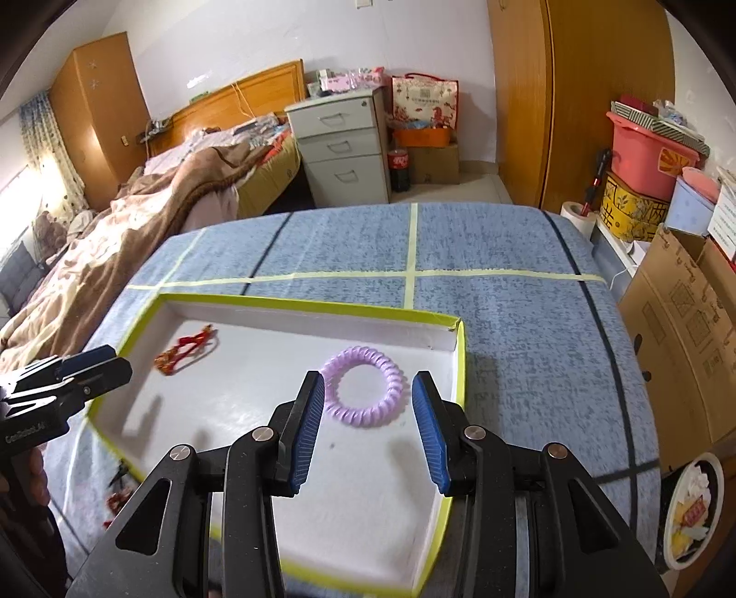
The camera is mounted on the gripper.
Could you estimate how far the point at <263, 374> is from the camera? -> 18.7 cm.
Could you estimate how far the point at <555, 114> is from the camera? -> 55.2 cm.
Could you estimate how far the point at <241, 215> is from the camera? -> 88.4 cm.
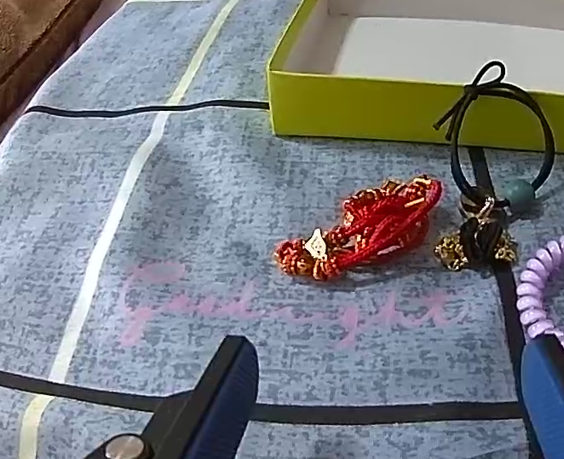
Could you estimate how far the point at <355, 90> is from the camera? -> 21.7 cm.
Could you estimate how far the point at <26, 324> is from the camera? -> 18.6 cm.
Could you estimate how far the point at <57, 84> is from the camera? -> 30.9 cm.
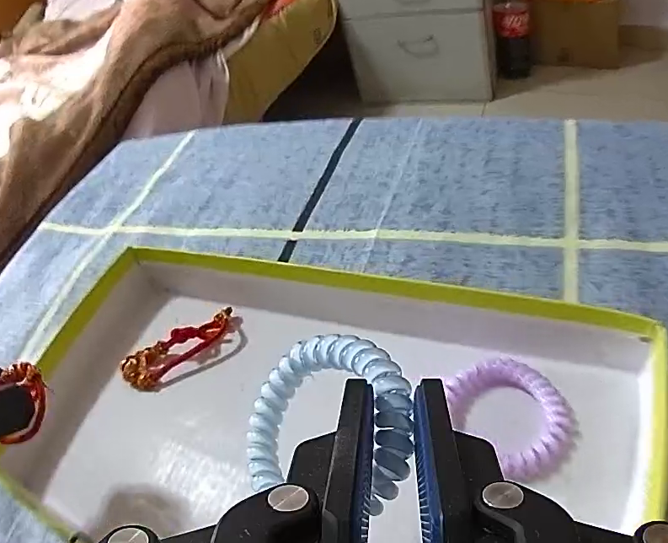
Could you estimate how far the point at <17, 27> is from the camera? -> 170.8 cm.
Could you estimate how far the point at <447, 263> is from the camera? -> 25.9 cm.
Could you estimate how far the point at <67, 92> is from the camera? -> 92.2 cm.
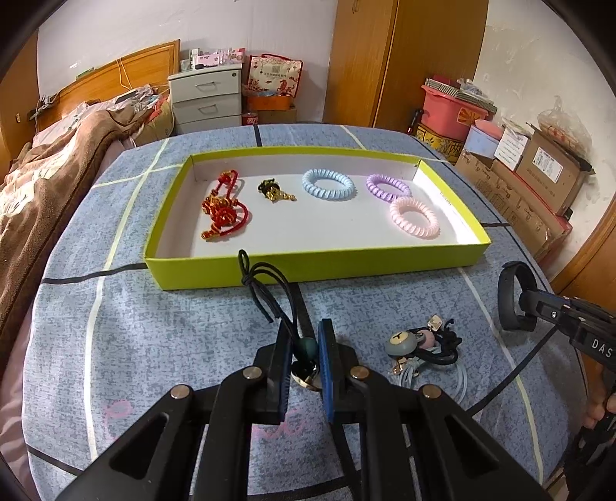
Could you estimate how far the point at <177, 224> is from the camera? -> 17.9 cm.
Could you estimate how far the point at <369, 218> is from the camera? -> 21.2 cm.
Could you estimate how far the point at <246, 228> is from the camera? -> 18.9 cm.
